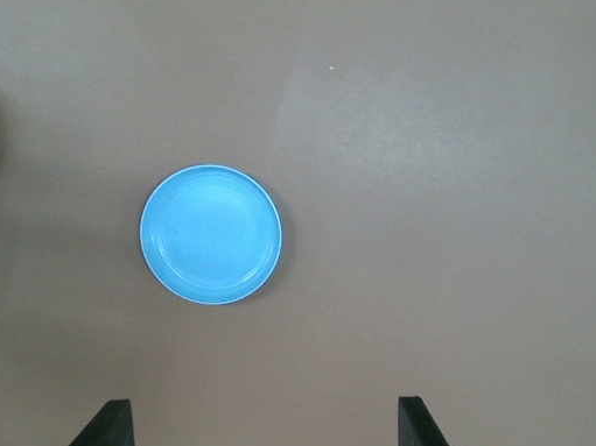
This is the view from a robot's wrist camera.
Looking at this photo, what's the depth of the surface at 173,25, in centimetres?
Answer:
Roughly 61.5 cm from the viewpoint.
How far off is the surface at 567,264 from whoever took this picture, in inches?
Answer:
About 25.8 in from the camera.
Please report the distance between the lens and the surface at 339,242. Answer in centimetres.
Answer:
Approximately 65.3 cm.
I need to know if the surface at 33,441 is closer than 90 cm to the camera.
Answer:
yep
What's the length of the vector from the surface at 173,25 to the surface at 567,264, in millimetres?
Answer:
Around 653 mm, point to point.
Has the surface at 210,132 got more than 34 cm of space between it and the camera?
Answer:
yep
